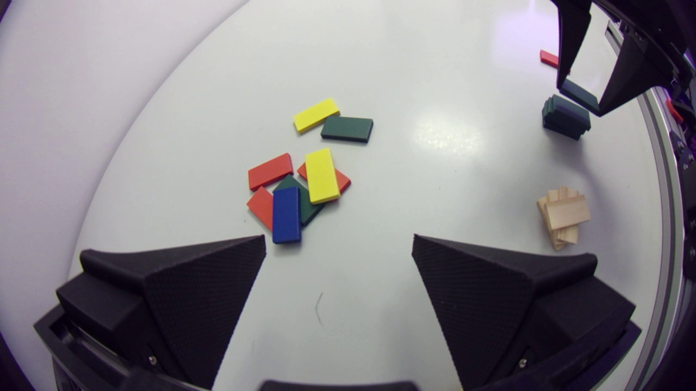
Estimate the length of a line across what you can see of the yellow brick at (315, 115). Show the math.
Actual span ~ 4.2 cm
Opposite edges: (295, 125), (336, 105)
Span in the image = sqrt((336 - 295)**2 + (125 - 105)**2) = 46 px
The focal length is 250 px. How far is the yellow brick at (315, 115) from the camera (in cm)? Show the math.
Depth = focal length * actual span / span in the image = 250 * 4.2 / 46 = 22.8 cm
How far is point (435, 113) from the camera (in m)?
0.19
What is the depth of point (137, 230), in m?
0.24
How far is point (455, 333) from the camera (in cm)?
6.9
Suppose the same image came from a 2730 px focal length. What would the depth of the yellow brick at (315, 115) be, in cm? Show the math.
Depth = focal length * actual span / span in the image = 2730 * 4.2 / 46 = 249.3 cm
